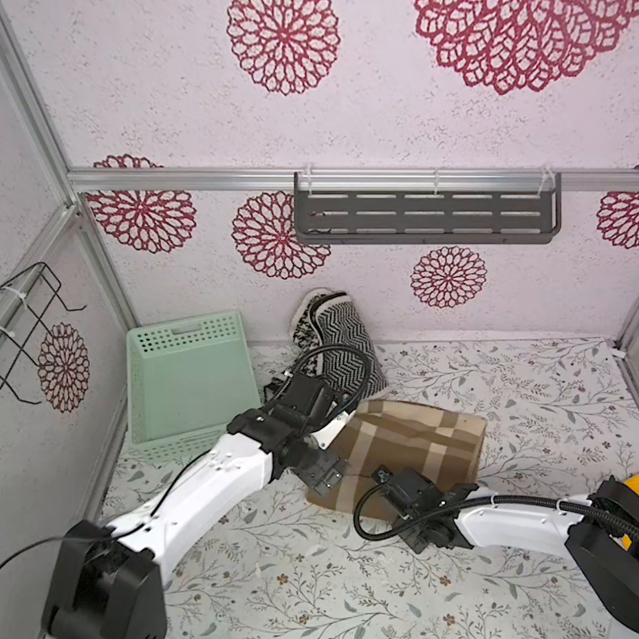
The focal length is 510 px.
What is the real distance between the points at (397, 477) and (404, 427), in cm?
33.7
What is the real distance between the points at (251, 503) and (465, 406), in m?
0.496
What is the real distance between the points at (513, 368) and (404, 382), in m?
0.264
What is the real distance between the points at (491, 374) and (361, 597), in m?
0.589
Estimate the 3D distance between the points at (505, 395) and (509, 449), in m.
0.147
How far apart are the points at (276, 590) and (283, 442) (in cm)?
39.3
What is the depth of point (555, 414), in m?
1.115
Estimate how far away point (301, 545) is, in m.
0.924
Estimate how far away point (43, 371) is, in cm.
91.0
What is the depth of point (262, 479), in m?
0.582
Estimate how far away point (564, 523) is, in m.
0.523
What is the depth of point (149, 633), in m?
0.462
